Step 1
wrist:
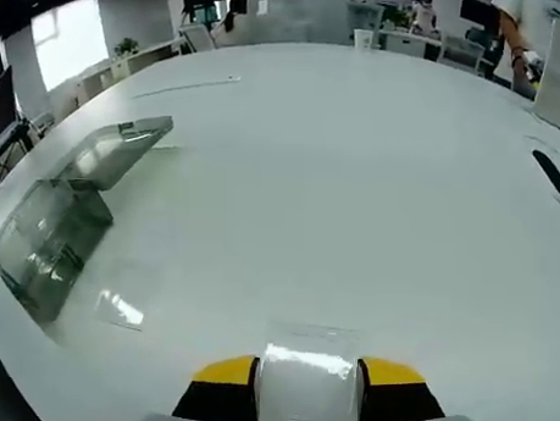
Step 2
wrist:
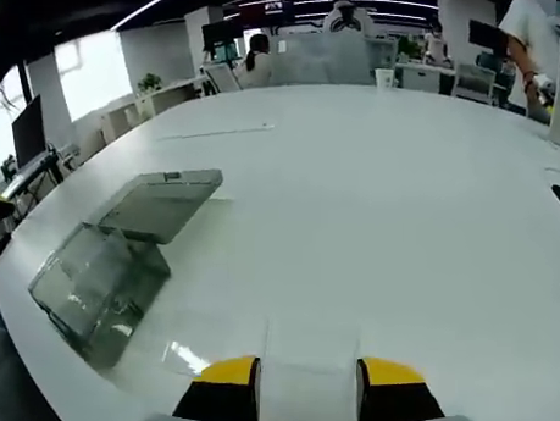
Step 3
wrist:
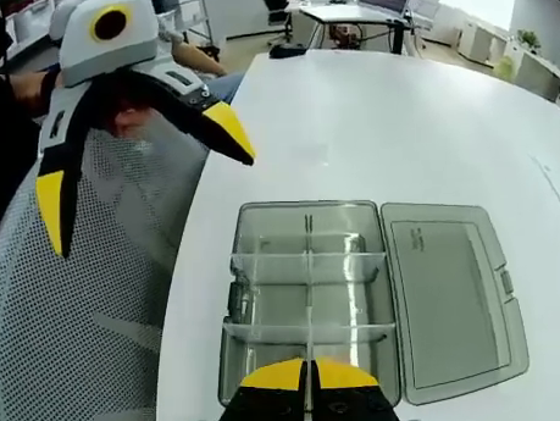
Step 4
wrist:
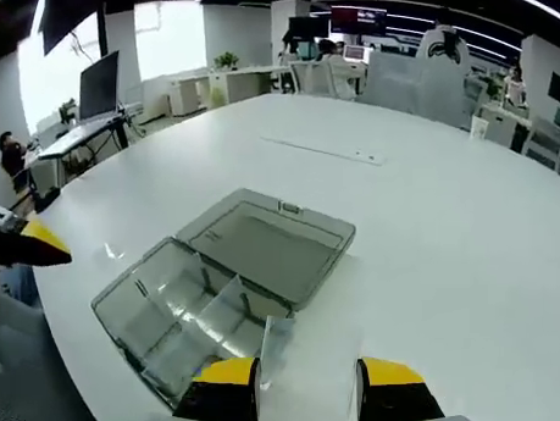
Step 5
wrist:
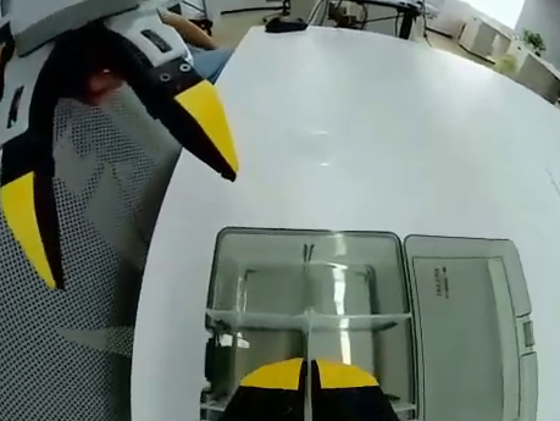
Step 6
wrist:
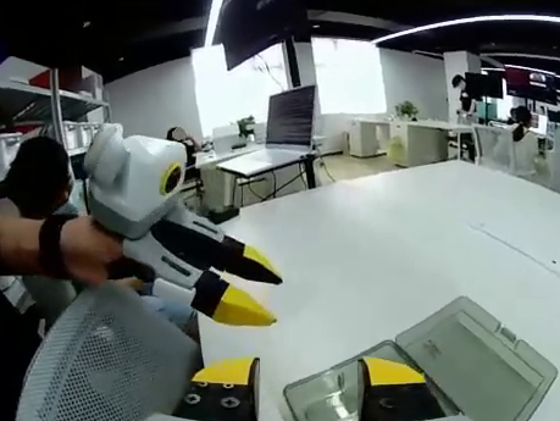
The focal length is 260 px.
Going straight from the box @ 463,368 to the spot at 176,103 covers 4860 mm.
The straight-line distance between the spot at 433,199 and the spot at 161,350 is 710 mm.
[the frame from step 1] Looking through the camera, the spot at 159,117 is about 263 mm away.
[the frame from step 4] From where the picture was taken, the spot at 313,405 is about 153 mm away.
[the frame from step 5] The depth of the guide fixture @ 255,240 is 164 mm.
